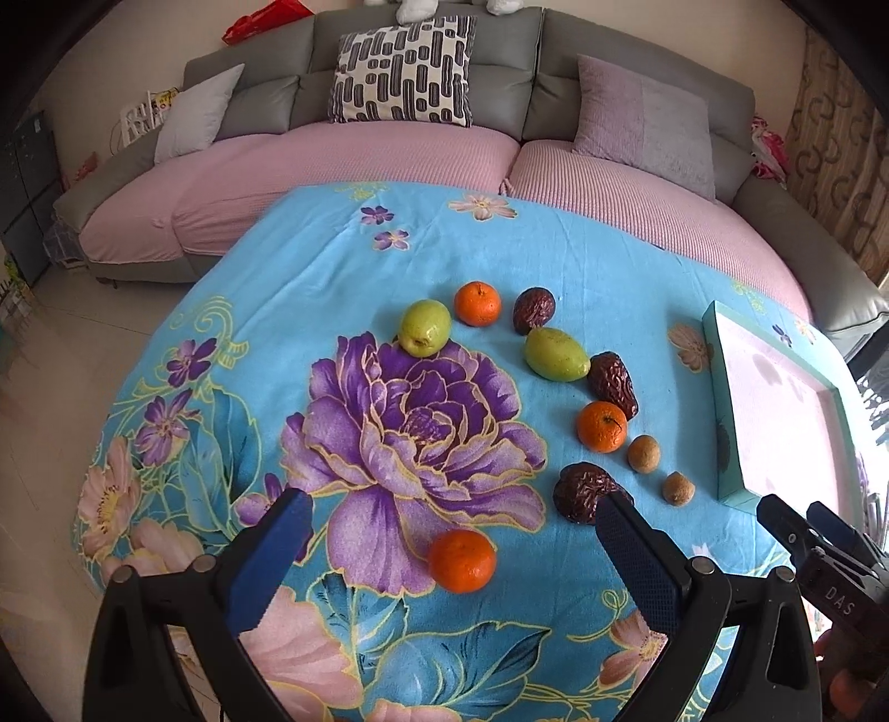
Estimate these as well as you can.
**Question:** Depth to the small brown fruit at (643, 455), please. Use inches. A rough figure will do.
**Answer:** 8

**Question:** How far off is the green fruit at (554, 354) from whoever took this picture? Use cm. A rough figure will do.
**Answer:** 23

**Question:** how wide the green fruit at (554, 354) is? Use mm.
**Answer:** 36

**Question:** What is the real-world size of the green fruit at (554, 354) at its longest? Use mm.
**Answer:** 52

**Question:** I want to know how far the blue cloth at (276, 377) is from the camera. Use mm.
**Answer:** 237

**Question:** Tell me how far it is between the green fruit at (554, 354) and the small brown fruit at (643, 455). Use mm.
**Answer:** 95

